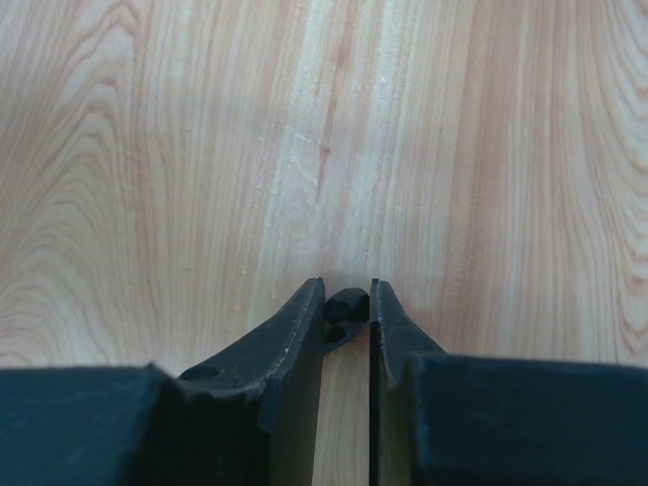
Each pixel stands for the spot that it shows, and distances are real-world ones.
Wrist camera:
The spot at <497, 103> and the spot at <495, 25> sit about 3.3 cm from each other.
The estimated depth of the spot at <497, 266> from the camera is 15.6 cm.
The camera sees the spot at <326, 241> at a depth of 15.6 cm.
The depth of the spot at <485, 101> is 16.4 cm.
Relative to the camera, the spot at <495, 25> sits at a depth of 16.7 cm.
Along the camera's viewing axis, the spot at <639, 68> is 16.7 cm out.
